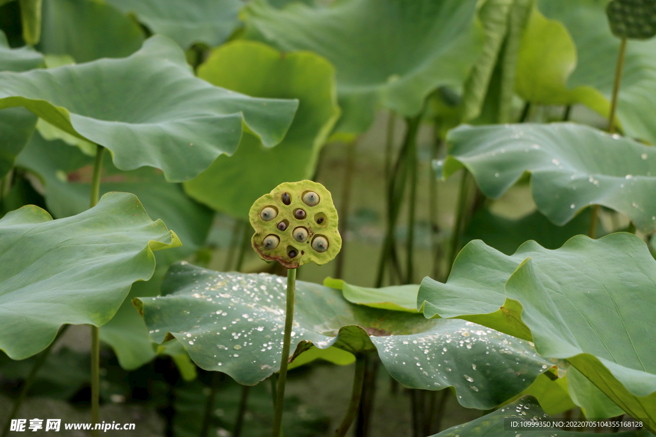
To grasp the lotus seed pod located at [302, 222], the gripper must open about 9 cm.
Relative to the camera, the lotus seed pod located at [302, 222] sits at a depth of 80 cm.
